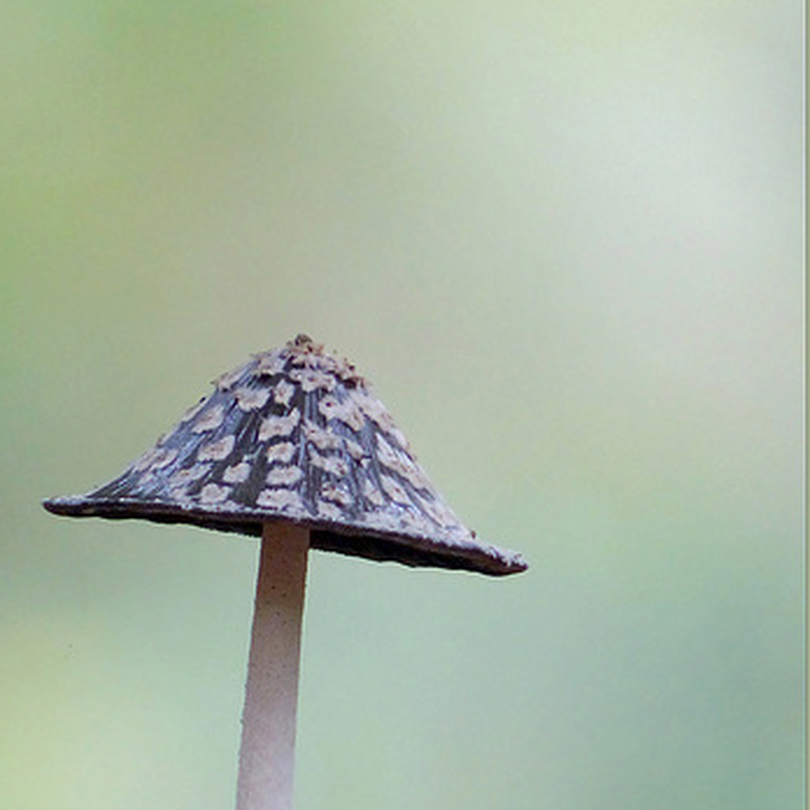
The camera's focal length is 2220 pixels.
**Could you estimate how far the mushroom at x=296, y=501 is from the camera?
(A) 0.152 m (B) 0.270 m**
B

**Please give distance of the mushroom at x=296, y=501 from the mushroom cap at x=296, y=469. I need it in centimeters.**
0.7 cm

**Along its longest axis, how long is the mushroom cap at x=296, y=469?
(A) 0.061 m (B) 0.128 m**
A

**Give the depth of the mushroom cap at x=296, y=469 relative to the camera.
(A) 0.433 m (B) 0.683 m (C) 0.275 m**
C

